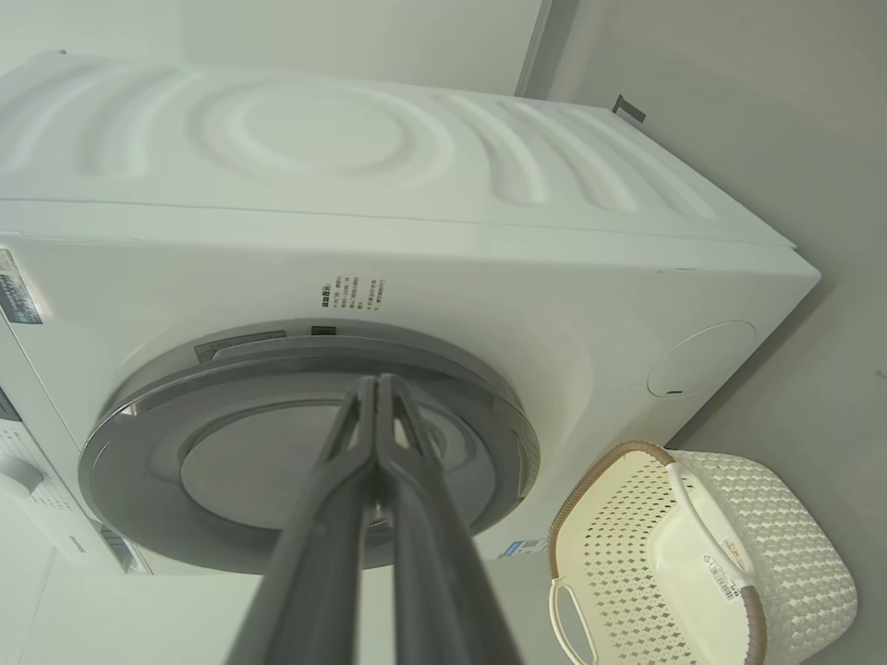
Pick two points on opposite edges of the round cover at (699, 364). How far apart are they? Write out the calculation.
Physical size ~ 11.0 cm
Edges: (662, 397), (747, 323)
Size in the image = sqrt((747 - 662)**2 + (397 - 323)**2) = 113 px
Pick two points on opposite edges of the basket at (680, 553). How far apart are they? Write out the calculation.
Physical size ~ 30.5 cm
Edges: (549, 553), (837, 553)
Size in the image = 837 - 549 = 288 px
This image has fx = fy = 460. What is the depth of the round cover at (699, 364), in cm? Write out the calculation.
Distance from the camera = focal length * physical size / size in the image = 460 * 11.0 / 113 = 44.8 cm
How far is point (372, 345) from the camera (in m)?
0.343
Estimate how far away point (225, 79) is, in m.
0.529
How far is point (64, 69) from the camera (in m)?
0.506
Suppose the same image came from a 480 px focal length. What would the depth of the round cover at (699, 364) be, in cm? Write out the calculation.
Distance from the camera = focal length * physical size / size in the image = 480 * 11.0 / 113 = 46.7 cm
